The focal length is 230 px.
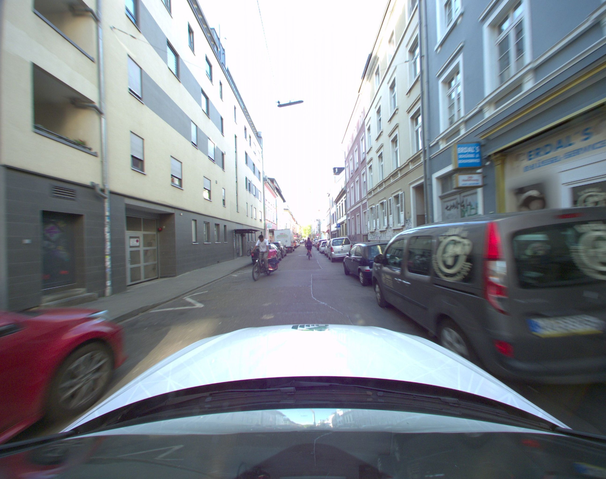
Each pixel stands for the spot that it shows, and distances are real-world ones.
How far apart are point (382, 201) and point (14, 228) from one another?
1613 cm

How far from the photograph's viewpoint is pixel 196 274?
37.8 ft

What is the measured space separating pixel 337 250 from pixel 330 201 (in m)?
35.8

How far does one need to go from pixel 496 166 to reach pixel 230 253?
694 inches

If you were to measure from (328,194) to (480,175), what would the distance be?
4549 centimetres

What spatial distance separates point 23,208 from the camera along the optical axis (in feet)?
16.9

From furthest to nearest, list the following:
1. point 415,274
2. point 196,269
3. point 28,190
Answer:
point 196,269
point 28,190
point 415,274

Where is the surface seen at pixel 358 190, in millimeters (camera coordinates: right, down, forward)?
(5250, -4730, 23001)

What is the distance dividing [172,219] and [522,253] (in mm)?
12574

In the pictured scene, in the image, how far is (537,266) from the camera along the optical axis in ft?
6.83

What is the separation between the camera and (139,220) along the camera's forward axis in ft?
36.7

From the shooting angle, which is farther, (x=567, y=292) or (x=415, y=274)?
(x=415, y=274)

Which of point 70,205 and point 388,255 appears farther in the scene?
point 70,205

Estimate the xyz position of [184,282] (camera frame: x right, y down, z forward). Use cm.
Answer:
(-511, 182, 946)

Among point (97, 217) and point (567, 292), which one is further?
point (97, 217)

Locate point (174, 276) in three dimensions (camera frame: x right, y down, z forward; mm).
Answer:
(-6493, 1847, 11126)

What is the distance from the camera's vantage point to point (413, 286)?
3324mm

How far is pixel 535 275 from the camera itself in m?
2.17

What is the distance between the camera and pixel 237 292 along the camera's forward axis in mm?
7142

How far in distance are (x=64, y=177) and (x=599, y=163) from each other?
1213 cm

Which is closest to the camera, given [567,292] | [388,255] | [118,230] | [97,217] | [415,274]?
[567,292]

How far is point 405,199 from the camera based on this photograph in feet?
39.7

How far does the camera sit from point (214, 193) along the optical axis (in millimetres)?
16158
